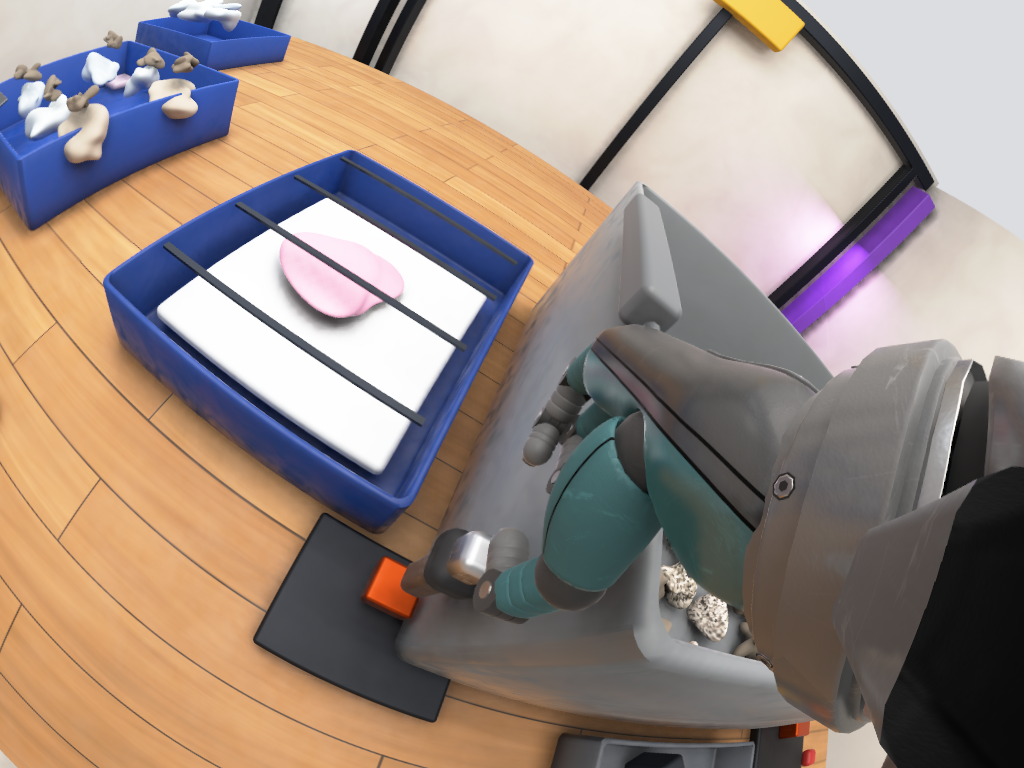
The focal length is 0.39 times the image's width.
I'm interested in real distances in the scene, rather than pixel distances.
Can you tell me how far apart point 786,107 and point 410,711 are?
2527mm

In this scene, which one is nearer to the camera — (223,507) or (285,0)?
(223,507)

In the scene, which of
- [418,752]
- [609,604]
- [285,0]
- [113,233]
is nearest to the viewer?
[609,604]

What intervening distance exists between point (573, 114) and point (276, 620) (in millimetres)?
2241

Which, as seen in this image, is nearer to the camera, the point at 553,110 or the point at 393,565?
the point at 393,565

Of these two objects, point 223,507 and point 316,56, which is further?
point 316,56

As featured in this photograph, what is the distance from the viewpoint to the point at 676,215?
0.681 m

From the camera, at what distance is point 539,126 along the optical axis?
1828mm

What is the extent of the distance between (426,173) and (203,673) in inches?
48.52

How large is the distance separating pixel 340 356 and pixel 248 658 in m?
0.401

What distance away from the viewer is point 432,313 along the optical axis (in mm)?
660

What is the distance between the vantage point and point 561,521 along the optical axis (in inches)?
3.72

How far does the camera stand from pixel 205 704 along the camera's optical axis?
230 millimetres

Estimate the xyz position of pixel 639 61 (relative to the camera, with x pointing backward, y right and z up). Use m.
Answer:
(-1.462, 0.626, 1.583)

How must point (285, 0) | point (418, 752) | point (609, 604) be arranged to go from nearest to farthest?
point (609, 604) < point (418, 752) < point (285, 0)

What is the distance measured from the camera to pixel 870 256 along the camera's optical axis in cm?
150.4

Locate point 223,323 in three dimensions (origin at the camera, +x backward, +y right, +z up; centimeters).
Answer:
(-44.0, -38.7, 8.1)

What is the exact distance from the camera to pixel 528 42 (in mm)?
1523

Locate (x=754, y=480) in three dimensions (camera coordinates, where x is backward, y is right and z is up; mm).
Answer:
(-53, 37, -15)

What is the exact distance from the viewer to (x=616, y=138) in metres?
1.690

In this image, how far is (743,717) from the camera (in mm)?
287

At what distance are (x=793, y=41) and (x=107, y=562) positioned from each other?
9.039 ft

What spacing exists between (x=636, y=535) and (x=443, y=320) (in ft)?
2.008
